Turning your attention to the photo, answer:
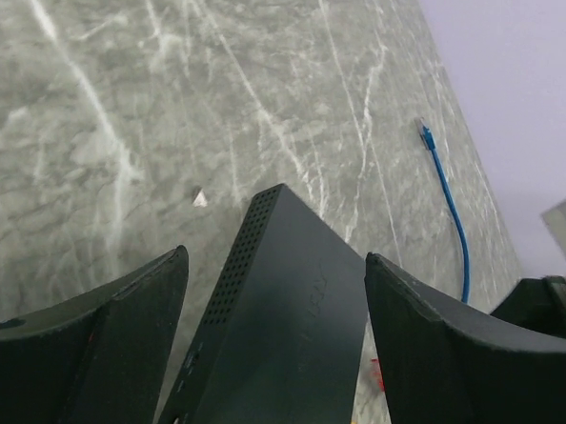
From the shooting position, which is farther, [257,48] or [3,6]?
[257,48]

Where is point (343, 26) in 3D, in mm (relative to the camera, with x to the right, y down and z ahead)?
(64, -195, 390)

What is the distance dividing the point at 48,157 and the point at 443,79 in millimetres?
625

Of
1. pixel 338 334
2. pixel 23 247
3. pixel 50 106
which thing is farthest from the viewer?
pixel 338 334

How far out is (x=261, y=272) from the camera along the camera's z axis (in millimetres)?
186

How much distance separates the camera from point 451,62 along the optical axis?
2.158ft

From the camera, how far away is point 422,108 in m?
0.504

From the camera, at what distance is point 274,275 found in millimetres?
192

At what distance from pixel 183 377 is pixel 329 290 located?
9.5cm

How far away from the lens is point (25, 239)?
14.1 centimetres

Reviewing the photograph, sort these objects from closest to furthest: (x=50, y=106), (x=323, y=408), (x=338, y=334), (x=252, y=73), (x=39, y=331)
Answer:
1. (x=39, y=331)
2. (x=50, y=106)
3. (x=323, y=408)
4. (x=338, y=334)
5. (x=252, y=73)

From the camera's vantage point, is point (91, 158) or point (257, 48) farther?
point (257, 48)

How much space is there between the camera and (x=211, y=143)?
21.9 cm

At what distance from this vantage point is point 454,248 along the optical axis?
1.477 feet

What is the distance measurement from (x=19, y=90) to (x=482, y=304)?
516mm

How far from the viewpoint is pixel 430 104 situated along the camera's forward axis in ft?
1.746

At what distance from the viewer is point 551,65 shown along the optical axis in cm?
57.7

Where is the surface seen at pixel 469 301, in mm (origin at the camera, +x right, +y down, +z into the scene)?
(226, 109, 444)

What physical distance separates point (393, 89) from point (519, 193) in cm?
37.9

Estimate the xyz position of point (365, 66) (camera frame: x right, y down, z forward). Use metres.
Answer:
(0.090, -0.159, 0.404)

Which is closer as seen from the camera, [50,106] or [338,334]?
[50,106]

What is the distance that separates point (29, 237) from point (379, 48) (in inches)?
16.80

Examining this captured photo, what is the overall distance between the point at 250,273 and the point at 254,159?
89 mm
